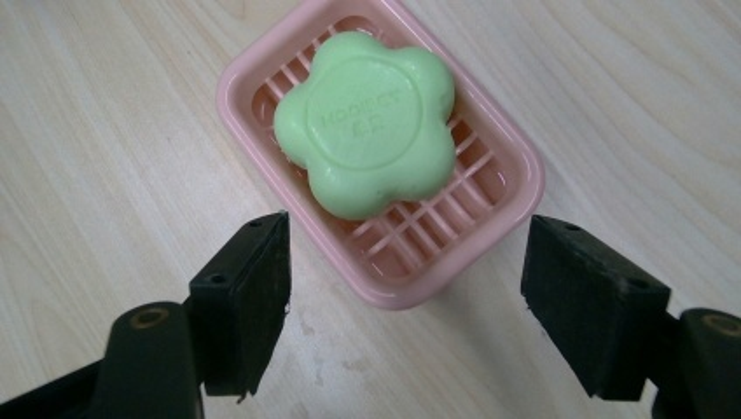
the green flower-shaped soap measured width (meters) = 0.059
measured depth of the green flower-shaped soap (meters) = 0.125
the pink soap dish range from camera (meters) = 0.155
